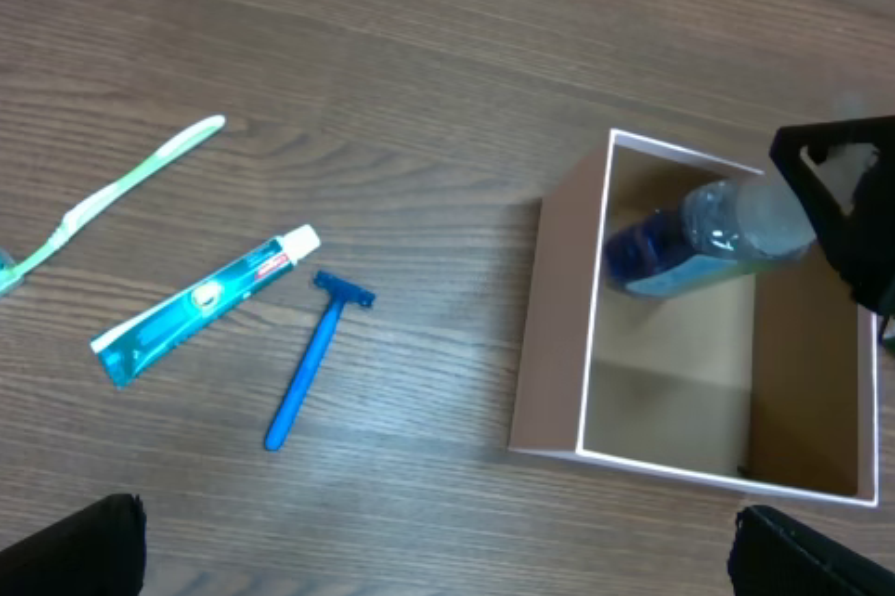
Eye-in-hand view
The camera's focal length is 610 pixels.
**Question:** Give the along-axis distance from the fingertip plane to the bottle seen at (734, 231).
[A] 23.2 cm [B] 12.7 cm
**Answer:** [A]

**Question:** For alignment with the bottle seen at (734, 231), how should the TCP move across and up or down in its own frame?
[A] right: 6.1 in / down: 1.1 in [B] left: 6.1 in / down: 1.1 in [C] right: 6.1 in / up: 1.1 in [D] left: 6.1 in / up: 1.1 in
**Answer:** [A]

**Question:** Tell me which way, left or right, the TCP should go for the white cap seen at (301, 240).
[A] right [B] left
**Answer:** [B]

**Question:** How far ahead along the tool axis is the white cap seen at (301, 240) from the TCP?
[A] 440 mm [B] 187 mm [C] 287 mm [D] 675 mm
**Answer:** [C]

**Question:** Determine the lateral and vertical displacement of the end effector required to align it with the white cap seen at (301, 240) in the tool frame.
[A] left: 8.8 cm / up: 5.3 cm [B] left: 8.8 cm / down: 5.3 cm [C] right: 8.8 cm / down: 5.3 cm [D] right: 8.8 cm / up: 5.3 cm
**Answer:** [B]

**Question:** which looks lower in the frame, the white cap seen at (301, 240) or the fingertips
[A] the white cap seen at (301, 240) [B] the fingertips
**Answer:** [B]

